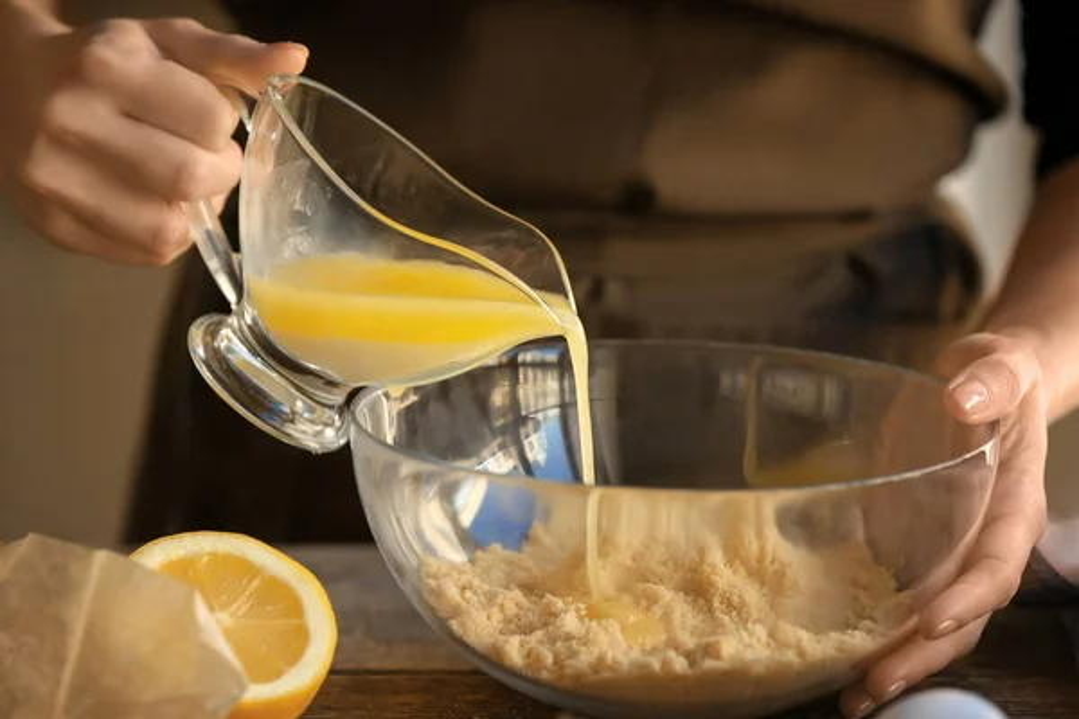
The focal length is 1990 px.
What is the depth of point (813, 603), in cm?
65.4
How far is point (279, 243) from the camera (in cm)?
67.5
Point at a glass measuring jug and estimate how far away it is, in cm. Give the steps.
Pixel: (338, 227)
Edge pixels: (198, 367), (450, 177)
Size in pixels = sqrt((450 - 198)**2 + (367 - 177)**2) = 316 px
True size ~ 10.9 cm
Distance = focal length * true size / size in pixels = 1990 * 10.9 / 316 = 68.6 cm
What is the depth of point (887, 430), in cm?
73.7
